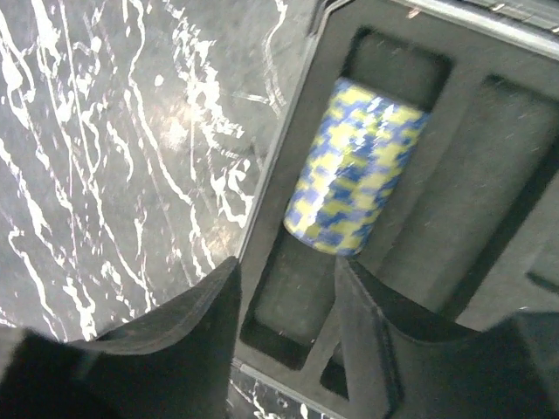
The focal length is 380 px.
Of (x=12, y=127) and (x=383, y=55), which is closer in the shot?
(x=383, y=55)

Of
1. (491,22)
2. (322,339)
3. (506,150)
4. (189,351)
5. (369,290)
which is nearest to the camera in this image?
(189,351)

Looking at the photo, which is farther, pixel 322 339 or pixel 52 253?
pixel 52 253

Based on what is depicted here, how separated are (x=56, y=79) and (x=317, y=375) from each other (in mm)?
256

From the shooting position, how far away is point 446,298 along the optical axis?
185mm

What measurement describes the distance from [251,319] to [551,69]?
0.608 feet

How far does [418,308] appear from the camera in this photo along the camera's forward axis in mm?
89

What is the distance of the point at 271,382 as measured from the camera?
21.5 cm

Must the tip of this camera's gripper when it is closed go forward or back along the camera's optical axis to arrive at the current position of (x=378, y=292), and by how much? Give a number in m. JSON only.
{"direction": "back", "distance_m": 0.050}

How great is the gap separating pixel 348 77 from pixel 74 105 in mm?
197

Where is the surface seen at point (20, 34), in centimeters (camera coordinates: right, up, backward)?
(-17.4, 11.8, -26.0)

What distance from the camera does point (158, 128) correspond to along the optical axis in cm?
24.9

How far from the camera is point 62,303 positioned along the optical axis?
342 millimetres

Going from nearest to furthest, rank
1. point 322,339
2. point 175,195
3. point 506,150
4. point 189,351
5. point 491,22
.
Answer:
point 189,351
point 491,22
point 506,150
point 322,339
point 175,195

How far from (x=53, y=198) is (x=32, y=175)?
0.02 meters

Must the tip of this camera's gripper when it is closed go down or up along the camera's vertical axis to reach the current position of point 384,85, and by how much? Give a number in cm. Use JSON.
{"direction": "up", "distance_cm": 7.6}

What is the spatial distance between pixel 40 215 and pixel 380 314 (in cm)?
31.6

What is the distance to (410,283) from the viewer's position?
0.19m

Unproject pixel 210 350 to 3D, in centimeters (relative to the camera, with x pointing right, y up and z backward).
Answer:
(-1.7, -3.5, -9.4)

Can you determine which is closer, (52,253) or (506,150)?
(506,150)

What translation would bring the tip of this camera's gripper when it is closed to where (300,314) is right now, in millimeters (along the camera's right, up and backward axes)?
(9, -41, -73)

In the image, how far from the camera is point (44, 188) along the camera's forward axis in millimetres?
301

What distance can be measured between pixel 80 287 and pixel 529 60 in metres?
0.34

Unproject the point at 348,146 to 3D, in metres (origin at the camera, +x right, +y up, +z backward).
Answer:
(0.027, 0.024, -0.144)

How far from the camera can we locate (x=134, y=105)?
249mm

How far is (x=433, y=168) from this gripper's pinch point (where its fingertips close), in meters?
0.07

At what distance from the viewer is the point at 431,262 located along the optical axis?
18.3 cm
